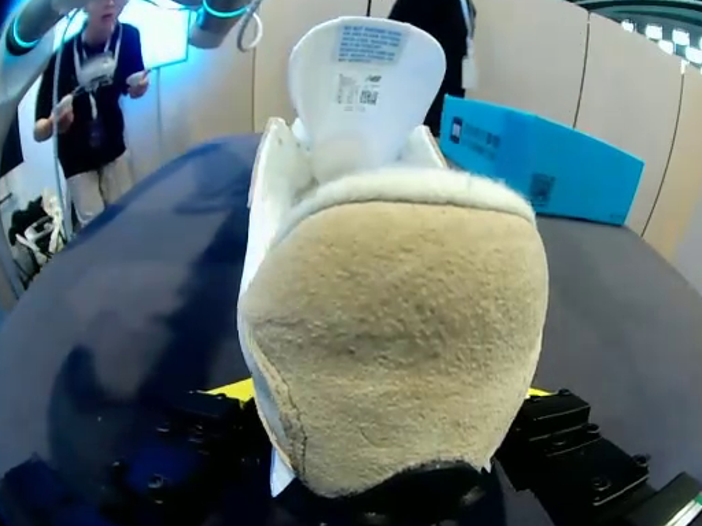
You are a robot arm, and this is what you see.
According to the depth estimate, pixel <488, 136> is 15.8 inches from the camera.
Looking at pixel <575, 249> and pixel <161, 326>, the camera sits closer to pixel <161, 326>.
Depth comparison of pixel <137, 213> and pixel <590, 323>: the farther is pixel <137, 213>.
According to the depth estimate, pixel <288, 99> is 60.6 inches from the camera.
